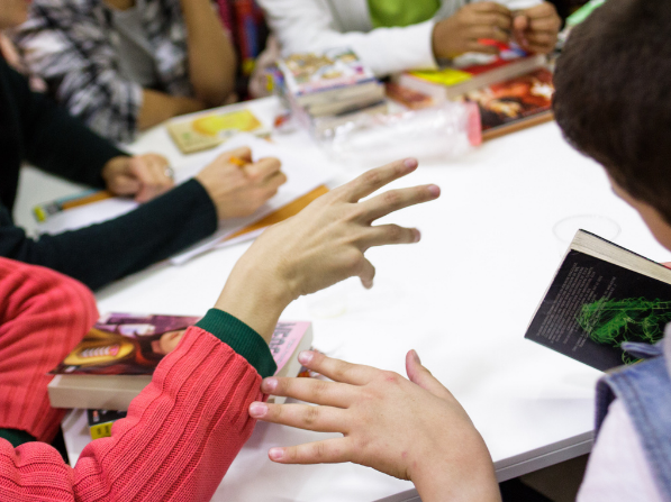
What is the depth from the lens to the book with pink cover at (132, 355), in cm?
60.0
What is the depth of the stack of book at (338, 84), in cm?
115.7
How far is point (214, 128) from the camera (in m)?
1.248
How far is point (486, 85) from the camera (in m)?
1.219
